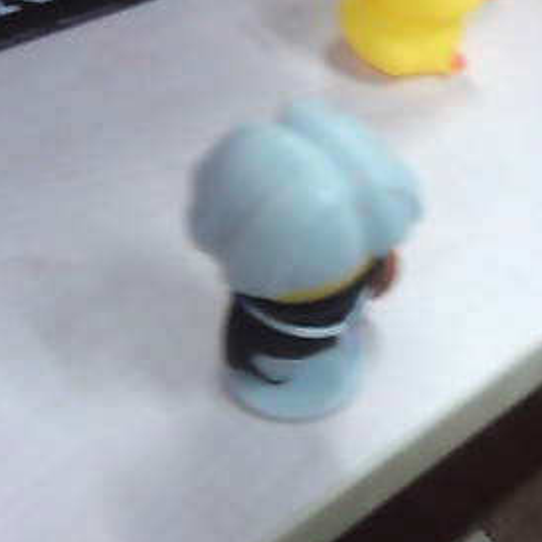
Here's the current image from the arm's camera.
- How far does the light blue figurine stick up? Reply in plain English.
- It's 0.064 metres tall.
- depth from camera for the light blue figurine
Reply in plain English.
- I'd estimate 0.145 metres.
